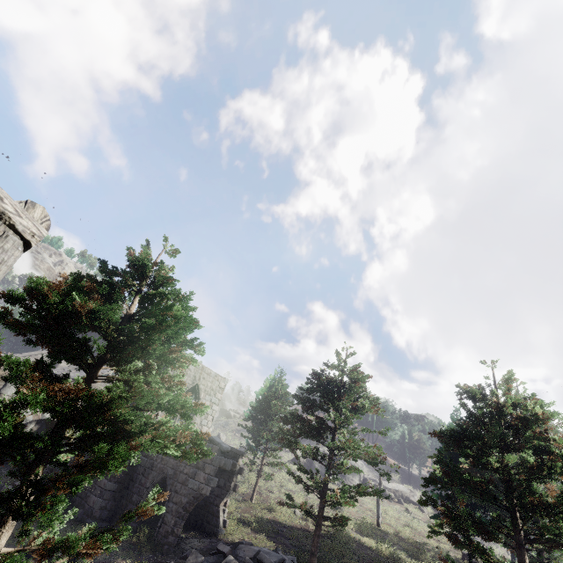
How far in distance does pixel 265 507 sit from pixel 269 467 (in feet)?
60.9

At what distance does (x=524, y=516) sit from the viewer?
24.5 ft

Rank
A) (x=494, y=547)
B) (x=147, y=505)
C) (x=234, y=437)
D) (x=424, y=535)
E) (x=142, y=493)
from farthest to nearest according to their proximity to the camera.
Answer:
1. (x=234, y=437)
2. (x=494, y=547)
3. (x=424, y=535)
4. (x=142, y=493)
5. (x=147, y=505)

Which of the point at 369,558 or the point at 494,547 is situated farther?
the point at 494,547

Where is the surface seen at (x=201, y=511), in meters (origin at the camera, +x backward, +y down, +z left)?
(-16.41, 13.41, 4.69)

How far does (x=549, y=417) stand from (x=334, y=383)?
35.5 feet

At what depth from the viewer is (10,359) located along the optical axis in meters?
5.12

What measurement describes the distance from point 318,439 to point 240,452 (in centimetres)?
510

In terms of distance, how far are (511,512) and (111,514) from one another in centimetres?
1855

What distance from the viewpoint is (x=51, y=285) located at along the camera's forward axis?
633 cm

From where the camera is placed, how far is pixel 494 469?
8.05 metres

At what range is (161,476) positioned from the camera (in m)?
15.3

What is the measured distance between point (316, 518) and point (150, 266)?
15.1 meters

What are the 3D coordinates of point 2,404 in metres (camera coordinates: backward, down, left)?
(-4.05, 1.77, 4.02)

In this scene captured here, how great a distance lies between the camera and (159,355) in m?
6.65

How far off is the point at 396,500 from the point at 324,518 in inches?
1545

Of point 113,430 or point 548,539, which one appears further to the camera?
point 548,539

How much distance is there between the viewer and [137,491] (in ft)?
51.0

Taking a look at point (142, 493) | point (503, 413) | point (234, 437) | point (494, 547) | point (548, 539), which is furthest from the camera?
point (234, 437)

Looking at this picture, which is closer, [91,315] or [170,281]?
[91,315]

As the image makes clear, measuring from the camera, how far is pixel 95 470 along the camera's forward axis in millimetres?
4633

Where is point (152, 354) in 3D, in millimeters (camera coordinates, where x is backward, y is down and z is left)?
(-6273, 1617, 2872)

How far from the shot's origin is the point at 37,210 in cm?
419
